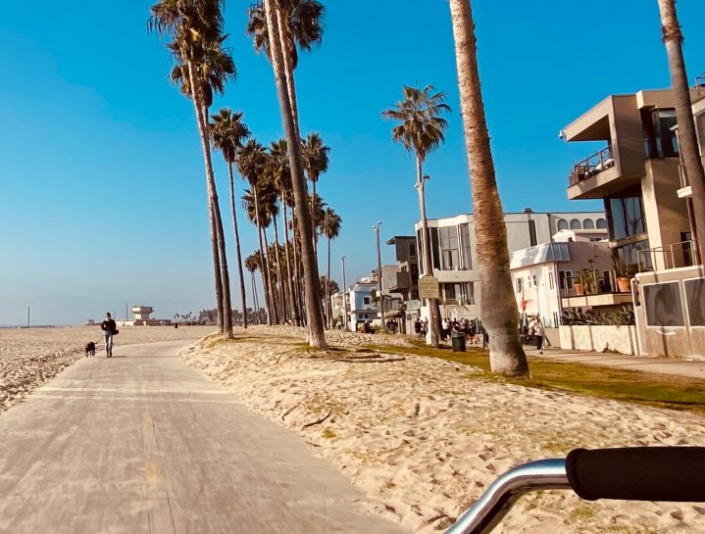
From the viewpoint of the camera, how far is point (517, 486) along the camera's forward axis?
205 centimetres

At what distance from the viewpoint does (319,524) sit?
7.80m

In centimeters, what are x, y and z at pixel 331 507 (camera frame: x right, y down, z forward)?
(-26, 230, 854)

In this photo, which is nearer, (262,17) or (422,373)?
(422,373)

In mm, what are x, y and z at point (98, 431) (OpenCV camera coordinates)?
(-4036, 2625, 13168)

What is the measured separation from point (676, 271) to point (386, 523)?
2817cm

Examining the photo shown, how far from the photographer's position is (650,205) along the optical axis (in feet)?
119

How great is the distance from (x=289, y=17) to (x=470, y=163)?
19279mm

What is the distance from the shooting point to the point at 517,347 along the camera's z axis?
63.7 ft

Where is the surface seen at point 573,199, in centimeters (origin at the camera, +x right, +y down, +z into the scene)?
(1023, -339, 4359)

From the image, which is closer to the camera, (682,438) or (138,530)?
(138,530)

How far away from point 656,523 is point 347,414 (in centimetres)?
720

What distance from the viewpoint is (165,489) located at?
8972mm

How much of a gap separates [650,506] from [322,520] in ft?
9.10

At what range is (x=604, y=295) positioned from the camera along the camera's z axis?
138 feet

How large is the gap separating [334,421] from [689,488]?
12292 millimetres

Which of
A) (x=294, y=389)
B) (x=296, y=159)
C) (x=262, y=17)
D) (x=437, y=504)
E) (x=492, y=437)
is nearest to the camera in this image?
(x=437, y=504)

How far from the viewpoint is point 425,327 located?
60200 millimetres

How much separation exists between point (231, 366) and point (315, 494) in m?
17.8

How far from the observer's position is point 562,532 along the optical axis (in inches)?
288

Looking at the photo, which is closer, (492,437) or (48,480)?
(48,480)

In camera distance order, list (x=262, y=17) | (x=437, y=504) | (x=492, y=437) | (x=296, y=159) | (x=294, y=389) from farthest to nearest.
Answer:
(x=262, y=17) → (x=296, y=159) → (x=294, y=389) → (x=492, y=437) → (x=437, y=504)

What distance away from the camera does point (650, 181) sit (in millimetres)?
36217
